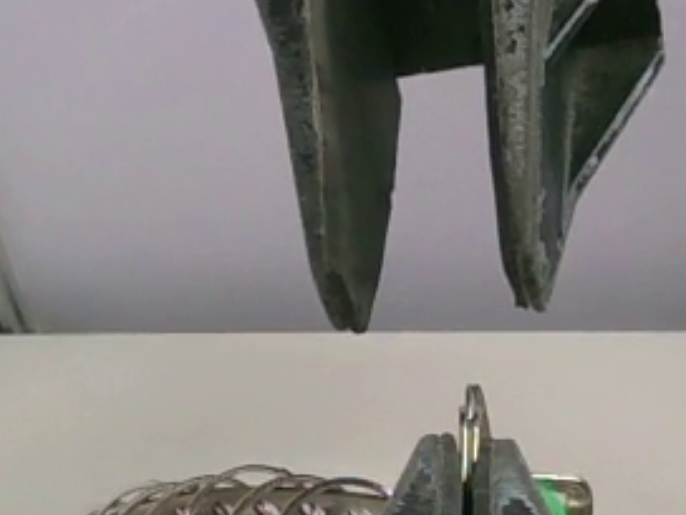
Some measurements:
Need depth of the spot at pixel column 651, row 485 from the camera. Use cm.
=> 62
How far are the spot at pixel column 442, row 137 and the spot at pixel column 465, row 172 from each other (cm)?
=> 3
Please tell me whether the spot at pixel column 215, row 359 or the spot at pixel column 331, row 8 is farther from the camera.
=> spot at pixel column 215, row 359
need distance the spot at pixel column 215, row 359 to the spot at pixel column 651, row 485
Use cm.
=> 38
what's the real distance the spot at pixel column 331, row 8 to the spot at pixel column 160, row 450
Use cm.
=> 63
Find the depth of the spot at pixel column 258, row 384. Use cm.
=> 81
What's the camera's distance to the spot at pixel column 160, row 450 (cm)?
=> 76
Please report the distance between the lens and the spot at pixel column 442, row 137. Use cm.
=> 82
